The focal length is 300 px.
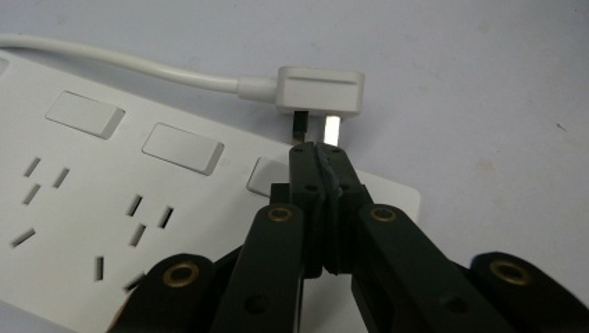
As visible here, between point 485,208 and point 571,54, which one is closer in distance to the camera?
point 485,208

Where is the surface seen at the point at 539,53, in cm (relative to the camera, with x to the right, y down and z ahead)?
(13.7, -6.4, 16.8)

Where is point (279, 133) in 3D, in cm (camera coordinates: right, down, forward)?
(-0.7, -1.6, 14.6)

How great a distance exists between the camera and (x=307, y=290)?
10.1 cm

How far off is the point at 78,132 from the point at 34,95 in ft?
0.092

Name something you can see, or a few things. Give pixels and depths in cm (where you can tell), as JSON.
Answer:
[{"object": "white plug", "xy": [320, 89], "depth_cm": 11.5}, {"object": "cable", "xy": [139, 65]}]

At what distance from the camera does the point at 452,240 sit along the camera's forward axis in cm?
13.1

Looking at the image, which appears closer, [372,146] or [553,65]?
[372,146]

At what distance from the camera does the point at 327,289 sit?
10.1cm

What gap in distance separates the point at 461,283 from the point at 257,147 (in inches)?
3.22

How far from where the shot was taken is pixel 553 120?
15.3cm

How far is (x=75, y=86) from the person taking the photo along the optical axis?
125mm

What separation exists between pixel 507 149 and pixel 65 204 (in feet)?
0.632

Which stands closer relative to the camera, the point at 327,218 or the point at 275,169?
the point at 327,218

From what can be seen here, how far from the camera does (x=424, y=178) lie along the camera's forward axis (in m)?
0.140

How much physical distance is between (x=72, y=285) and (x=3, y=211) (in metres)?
0.039

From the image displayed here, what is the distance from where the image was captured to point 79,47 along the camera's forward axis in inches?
5.62

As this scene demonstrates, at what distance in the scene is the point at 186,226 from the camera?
0.107m
